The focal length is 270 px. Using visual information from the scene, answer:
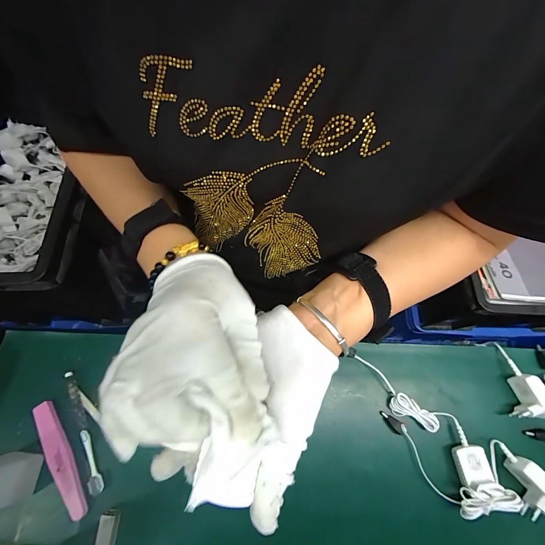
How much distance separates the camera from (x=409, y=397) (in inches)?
16.95

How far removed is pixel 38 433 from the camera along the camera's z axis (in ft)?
1.396

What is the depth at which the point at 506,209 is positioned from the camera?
0.666ft

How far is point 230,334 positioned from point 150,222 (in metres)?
0.133

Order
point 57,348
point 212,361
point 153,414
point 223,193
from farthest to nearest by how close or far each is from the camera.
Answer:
point 57,348
point 223,193
point 212,361
point 153,414

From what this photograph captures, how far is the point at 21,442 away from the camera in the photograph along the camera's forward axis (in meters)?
0.428

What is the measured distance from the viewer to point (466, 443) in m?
0.404

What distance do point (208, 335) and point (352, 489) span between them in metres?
0.422

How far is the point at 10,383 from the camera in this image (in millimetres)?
462

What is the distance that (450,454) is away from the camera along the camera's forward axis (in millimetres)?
416

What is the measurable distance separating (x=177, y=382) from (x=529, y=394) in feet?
1.741

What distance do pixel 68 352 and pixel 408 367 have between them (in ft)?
1.904

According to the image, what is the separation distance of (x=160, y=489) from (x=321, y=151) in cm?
54.4

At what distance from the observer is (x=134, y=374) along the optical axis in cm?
15.9

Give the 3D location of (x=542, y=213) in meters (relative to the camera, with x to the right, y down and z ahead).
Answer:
(0.193, -0.042, 0.194)

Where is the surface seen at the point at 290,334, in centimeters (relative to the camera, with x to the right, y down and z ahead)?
(1.3, 4.7, 20.4)

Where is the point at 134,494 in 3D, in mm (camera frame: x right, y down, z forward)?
(-213, 343, 420)

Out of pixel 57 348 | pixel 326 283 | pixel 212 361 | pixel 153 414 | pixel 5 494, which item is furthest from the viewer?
pixel 57 348

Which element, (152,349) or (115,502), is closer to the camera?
(152,349)

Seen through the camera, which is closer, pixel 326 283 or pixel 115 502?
pixel 326 283

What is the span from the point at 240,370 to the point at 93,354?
45.2 cm

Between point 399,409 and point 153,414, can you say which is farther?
point 399,409

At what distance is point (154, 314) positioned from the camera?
173mm
